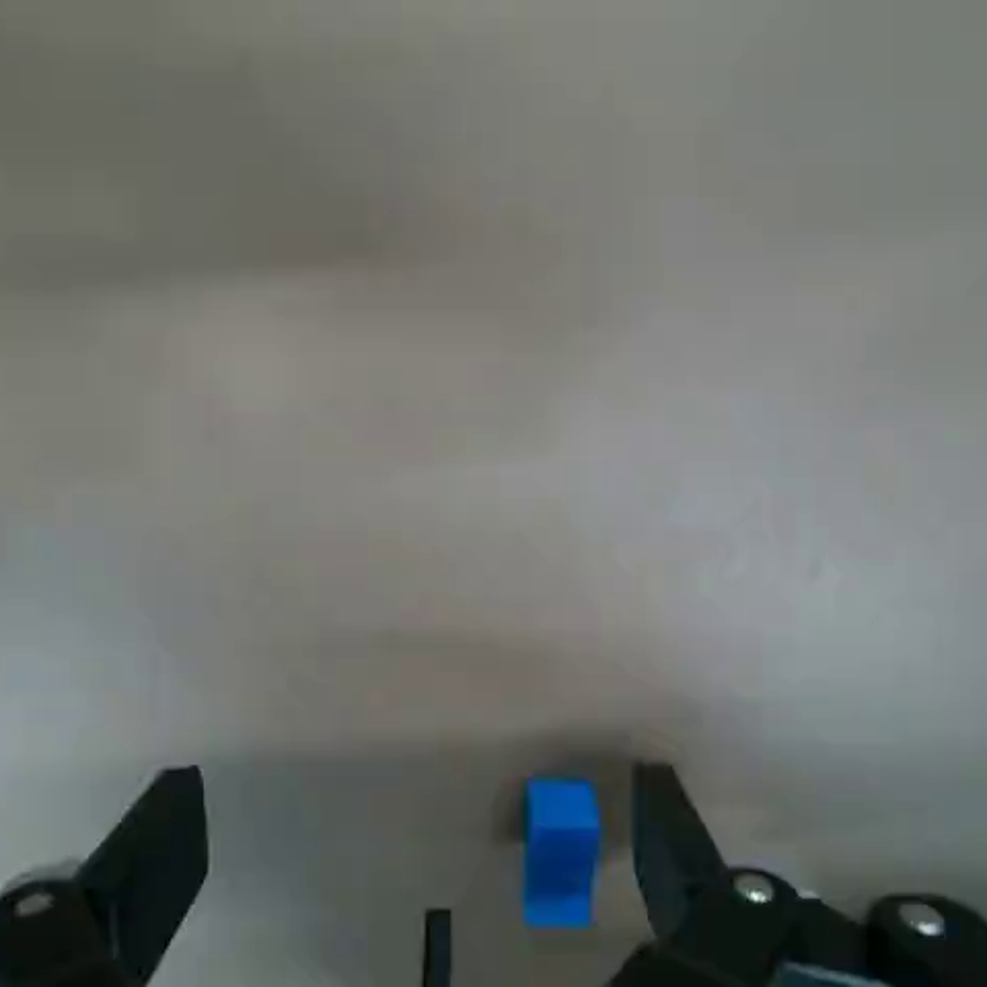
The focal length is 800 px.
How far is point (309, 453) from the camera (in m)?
0.209
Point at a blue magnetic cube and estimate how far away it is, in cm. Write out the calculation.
Location: (560, 807)
Opposite edges: (560, 927), (564, 781)
Span in pixels = √((564 - 560)² + (927 - 781)²) = 146 px
Physical span ≈ 4.0 cm
Depth = focal length × physical span / span in pixels = 800 × 4.0 / 146 = 21.9 cm
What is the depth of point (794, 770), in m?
0.244
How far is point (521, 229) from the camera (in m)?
0.191
